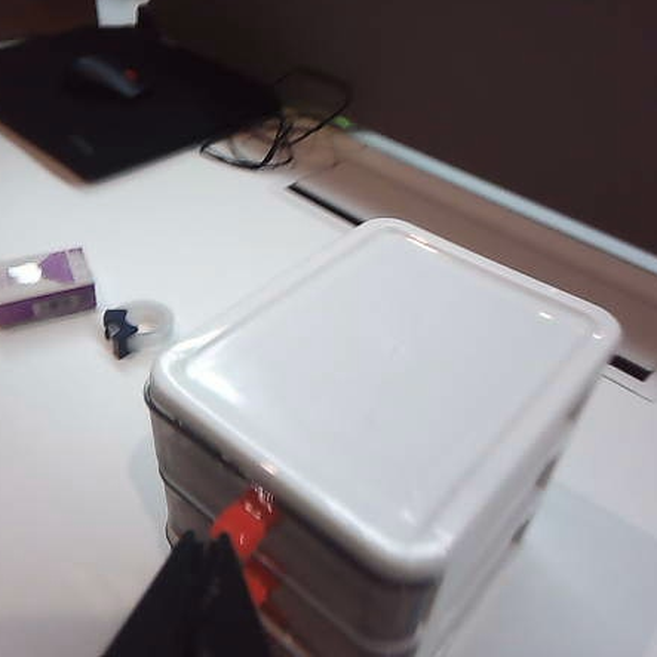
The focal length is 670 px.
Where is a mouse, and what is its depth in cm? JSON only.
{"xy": [95, 71], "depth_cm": 90.3}
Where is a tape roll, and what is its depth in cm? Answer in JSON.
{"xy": [135, 324], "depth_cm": 54.8}
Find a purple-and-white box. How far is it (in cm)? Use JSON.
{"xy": [36, 286], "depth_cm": 54.1}
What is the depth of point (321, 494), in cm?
22.3
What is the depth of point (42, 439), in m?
0.452
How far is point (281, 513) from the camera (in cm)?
23.5
